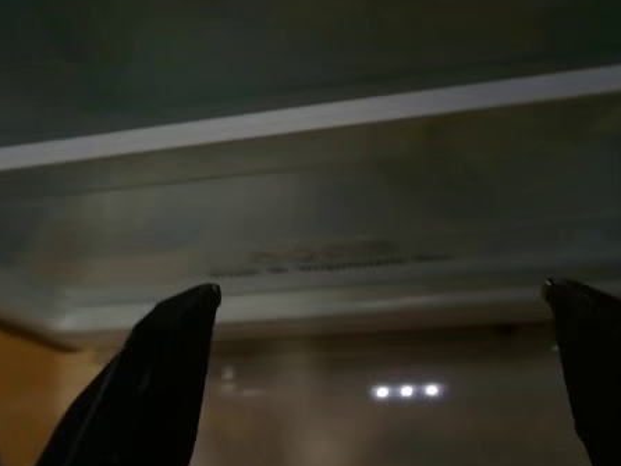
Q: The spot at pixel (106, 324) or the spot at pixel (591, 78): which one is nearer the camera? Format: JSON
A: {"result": "spot at pixel (591, 78)"}
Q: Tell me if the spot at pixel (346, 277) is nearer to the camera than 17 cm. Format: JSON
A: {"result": false}
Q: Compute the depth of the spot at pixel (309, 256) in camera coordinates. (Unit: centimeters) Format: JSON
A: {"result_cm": 35.0}
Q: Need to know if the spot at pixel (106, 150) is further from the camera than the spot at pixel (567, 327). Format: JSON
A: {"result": true}
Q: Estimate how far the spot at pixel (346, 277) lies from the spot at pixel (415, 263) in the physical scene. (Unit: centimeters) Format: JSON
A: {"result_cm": 5.0}
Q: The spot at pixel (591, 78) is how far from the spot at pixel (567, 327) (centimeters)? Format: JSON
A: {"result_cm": 11.3}
